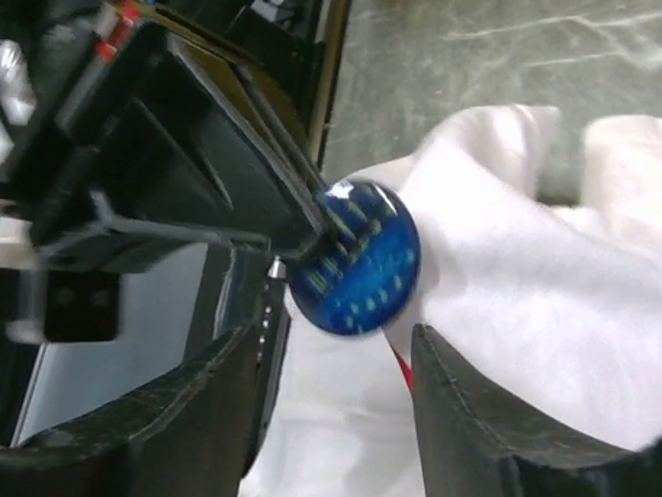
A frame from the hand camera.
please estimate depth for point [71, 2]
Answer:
approx. 215 mm
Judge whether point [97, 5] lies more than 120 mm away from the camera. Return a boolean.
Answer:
true
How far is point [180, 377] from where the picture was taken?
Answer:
approx. 107 mm
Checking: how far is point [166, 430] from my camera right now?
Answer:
approx. 81 mm
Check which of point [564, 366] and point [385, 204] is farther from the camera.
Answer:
point [564, 366]
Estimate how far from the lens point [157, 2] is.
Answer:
approx. 474 mm
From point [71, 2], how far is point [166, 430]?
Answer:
approx. 192 mm
